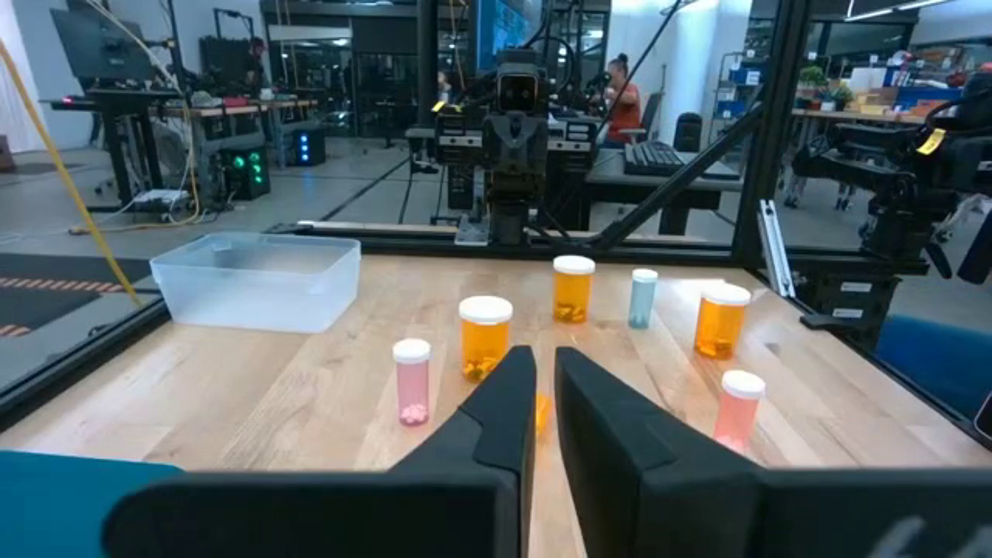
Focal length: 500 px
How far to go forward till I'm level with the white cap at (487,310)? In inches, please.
11.5
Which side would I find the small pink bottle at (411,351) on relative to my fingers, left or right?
left
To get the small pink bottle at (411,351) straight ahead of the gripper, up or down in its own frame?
down
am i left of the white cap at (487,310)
No
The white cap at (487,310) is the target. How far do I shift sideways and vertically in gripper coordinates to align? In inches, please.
left 0.9 and down 4.3
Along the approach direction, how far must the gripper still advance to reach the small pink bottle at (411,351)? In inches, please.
8.8
